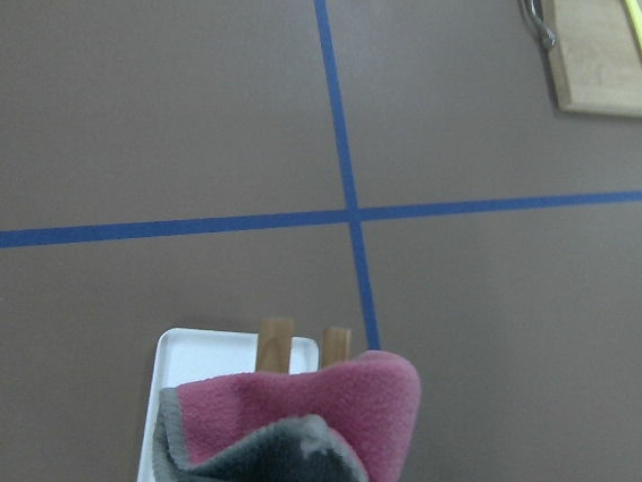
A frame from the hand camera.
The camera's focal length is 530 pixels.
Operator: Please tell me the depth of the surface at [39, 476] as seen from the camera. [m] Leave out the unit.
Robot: 0.313
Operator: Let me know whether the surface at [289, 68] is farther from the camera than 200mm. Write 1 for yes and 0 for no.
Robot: 1
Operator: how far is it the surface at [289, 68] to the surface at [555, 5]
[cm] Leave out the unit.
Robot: 33.0
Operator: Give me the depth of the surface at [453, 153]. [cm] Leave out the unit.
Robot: 49.7
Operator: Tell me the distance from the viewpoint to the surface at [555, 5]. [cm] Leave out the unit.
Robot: 57.1
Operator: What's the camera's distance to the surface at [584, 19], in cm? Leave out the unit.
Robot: 58.9
